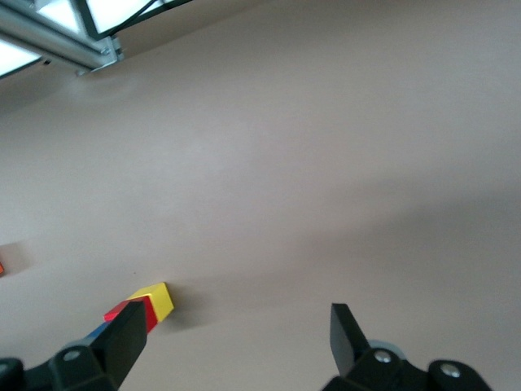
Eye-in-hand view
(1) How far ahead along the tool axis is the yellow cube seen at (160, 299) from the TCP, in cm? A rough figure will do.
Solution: about 33cm
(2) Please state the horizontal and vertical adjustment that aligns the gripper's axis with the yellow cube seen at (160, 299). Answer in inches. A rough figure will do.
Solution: 6in left and 6in down
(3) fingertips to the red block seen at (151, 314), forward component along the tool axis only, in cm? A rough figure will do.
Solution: about 30cm
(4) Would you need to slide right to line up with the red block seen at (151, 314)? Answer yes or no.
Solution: no
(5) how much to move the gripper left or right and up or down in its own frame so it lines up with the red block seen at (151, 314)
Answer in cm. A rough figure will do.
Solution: 15cm left and 15cm down
